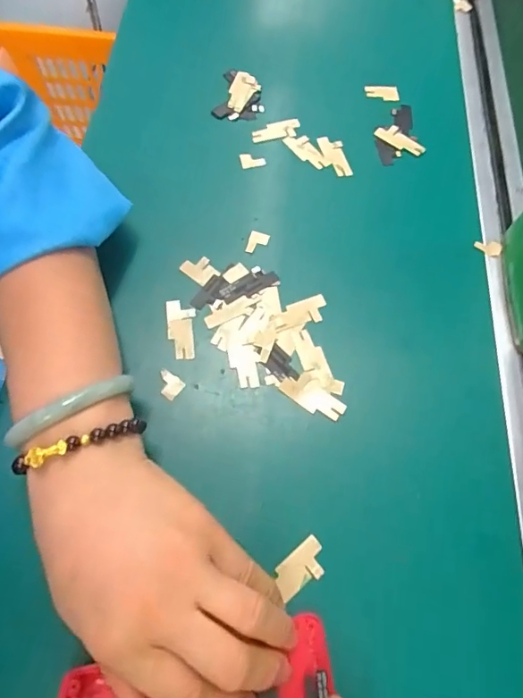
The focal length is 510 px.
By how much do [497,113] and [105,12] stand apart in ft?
4.648

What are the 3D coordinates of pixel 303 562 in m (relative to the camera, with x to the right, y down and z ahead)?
(0.024, 0.112, 0.283)

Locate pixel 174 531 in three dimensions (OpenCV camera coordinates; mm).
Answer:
(-37, 78, 234)

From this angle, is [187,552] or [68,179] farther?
[68,179]

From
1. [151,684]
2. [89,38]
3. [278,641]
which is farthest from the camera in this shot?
[89,38]

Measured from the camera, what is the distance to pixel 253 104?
1.285 ft

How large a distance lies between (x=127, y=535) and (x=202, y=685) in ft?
0.225

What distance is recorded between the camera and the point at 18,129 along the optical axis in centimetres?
28.7

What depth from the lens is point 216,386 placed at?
314 millimetres

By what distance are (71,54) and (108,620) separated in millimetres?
1004

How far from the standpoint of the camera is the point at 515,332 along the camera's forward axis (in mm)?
317

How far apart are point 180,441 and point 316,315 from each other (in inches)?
4.51

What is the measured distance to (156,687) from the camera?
227mm

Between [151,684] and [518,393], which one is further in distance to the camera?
[518,393]

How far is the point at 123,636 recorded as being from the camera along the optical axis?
22.3 cm

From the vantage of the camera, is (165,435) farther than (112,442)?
Yes

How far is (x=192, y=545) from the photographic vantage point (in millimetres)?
235

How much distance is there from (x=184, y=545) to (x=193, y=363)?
11.5 centimetres

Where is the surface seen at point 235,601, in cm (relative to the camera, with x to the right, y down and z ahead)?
(-1.0, 10.6, 23.0)

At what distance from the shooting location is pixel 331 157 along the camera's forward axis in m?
0.372

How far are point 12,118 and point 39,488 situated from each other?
0.658 feet

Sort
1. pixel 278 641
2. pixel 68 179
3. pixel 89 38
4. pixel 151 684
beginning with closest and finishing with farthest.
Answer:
pixel 151 684, pixel 278 641, pixel 68 179, pixel 89 38

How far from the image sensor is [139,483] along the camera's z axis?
244 mm
